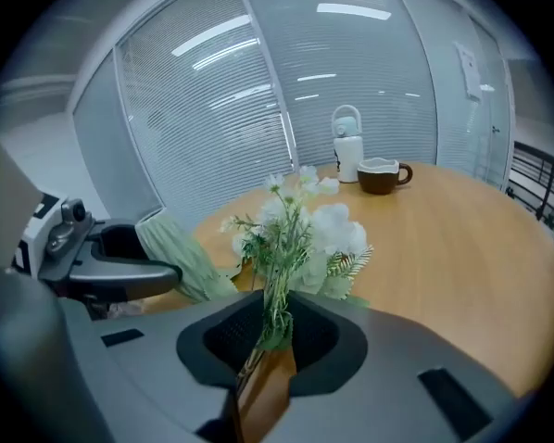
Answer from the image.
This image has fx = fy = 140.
Less than 7.9 inches between the lens and point <219, 237>? Answer in JSON.
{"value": false}
Say whether point <383, 224> is located less than 3.6 inches from the camera that shot this. Answer in JSON.
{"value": false}
How far into the scene is point <226, 121>, counting from the camera? Measure in inches. Answer in JSON.
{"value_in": 26.5}
More than 15 inches between the camera and point <258, 173>? Answer in JSON.
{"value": true}
the depth at point <369, 132>? Measure in inches. Answer in JSON.
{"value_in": 25.3}
Tell me how far into the scene point <172, 180> sits, measured from the camera. Measure in inches. Answer in JSON.
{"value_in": 33.8}
Guess how far point <204, 212> is from the lens. Measure in inches. Answer in JSON.
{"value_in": 38.8}
What distance is there between point <369, 132> and point <226, 121>? Measure in inches. Answer in JSON.
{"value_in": 32.1}
